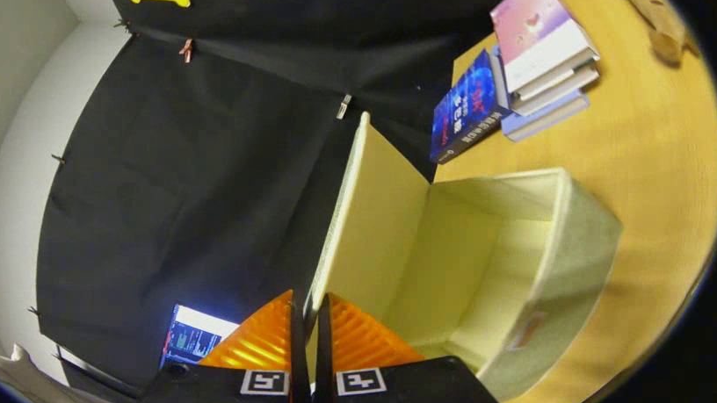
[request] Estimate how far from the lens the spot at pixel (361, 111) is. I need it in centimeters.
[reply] Roughly 104.9 cm from the viewpoint.
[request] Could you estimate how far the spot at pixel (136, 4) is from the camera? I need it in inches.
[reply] It's 22.5 in away.
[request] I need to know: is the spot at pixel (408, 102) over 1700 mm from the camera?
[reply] no
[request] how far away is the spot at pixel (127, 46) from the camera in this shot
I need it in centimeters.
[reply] Close to 80.0 cm.
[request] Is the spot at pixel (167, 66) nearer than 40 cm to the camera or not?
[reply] no
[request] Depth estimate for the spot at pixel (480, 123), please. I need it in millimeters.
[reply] I'd estimate 470 mm.
